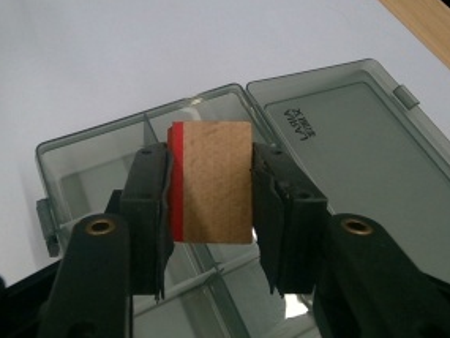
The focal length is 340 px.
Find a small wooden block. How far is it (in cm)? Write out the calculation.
Pixel: (209, 144)
Edges: (210, 122), (210, 242)
Size in the image = 242 - 122 = 120 px
Actual size: about 3.2 cm
Distance = focal length * actual size / size in the image = 340 * 3.2 / 120 = 9.1 cm
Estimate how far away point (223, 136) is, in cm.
9.2
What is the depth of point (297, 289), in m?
0.075
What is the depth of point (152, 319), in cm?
18.7
